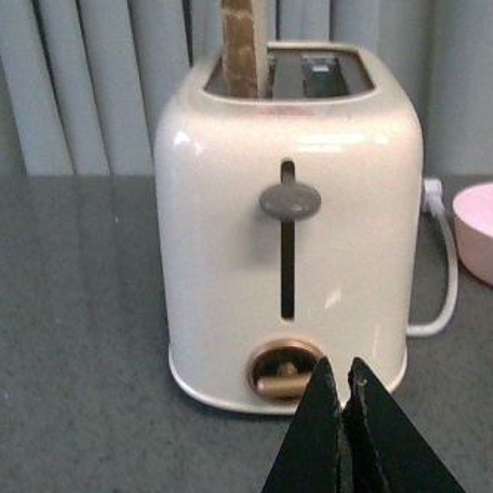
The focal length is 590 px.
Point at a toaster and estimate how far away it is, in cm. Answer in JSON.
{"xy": [290, 188], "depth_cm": 23.0}
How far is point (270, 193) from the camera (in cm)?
22.8
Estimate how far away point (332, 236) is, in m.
0.26
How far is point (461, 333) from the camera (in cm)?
38.2
